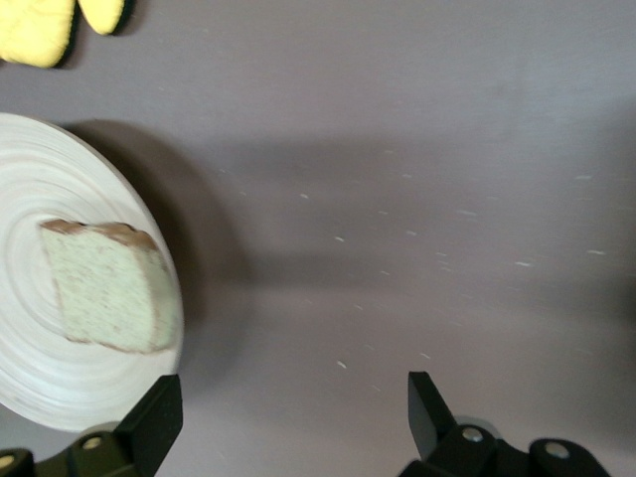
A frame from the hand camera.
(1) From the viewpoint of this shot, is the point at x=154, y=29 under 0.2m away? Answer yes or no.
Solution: No.
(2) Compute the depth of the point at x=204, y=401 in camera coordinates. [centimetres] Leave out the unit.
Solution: 40.1
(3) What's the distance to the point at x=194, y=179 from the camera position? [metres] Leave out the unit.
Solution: 0.335
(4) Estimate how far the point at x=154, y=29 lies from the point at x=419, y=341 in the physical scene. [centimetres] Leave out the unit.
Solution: 33.5
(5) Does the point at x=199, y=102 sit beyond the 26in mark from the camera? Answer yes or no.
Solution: No.
